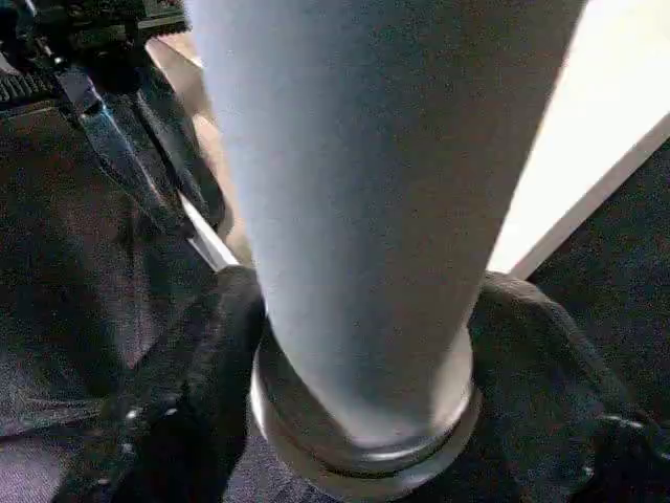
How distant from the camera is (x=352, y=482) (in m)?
0.09

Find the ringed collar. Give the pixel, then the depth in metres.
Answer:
(366, 452), 0.093 metres
